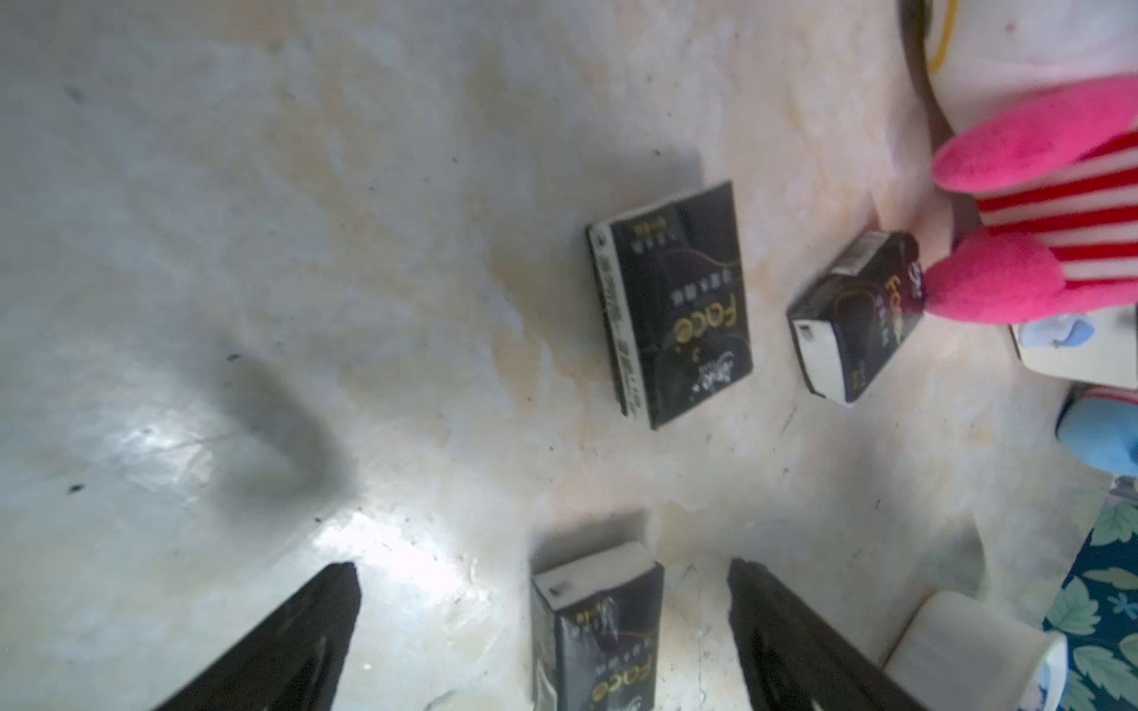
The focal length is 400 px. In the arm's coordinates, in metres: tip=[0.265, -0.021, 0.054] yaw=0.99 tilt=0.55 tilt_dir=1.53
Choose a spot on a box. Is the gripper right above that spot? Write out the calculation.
Box: pixel (665, 250)
Spot straight below the gripper: (492, 496)
Error right in the picture: about 0.045 m
Error up in the picture: about 0.073 m
Picture right, in the arm's axes = (cos(yaw), sin(yaw)) = (cos(0.99), sin(0.99)) = (0.549, 0.836)
Picture up, in the arm's axes = (-sin(yaw), cos(yaw)) = (-0.836, 0.549)
Move = error right * picture right + error up * picture up = 0.045 * (0.549, 0.836) + 0.073 * (-0.836, 0.549) = (-0.036, 0.078) m
Target = tip + move = (0.265, -0.021) + (-0.036, 0.078) = (0.229, 0.057) m
Length of the move = sqrt((-0.036)^2 + 0.078^2) = 0.086 m
Lined up (within 0.02 m)? 0.086 >= 0.02, so no
